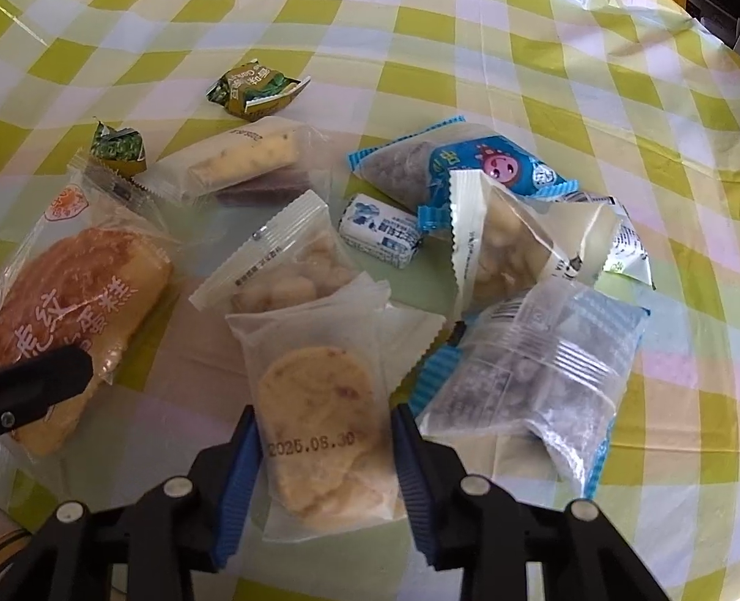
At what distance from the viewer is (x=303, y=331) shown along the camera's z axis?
11.0 centimetres

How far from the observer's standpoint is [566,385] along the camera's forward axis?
0.10 m

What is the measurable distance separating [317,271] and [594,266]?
0.10 meters

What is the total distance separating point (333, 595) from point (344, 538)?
23 millimetres

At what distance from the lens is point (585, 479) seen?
11.0 cm

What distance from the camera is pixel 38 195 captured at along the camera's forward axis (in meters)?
0.17

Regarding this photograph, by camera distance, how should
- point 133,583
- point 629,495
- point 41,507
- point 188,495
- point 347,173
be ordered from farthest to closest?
1. point 347,173
2. point 629,495
3. point 41,507
4. point 188,495
5. point 133,583

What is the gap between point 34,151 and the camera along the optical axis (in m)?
0.19

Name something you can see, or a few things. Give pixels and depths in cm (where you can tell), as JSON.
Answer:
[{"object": "clear biscuit pouch", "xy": [317, 416]}, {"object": "blue cartoon packet", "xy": [463, 162]}, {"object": "small blue-and-white candy", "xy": [381, 230], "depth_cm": 15.4}, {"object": "white-edged snack bag", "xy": [507, 244], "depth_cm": 13.0}]

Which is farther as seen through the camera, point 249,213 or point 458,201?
point 249,213

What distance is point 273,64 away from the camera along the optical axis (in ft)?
0.80

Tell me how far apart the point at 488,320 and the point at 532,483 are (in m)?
0.07

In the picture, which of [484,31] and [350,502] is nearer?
[350,502]

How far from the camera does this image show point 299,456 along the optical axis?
0.10 meters

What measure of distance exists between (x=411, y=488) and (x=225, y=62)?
12.38 inches

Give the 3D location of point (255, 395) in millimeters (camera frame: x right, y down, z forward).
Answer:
(-33, 28, 105)

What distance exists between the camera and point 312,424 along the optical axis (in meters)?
0.10

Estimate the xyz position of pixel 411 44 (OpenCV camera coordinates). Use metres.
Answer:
(0.043, -0.224, 0.273)
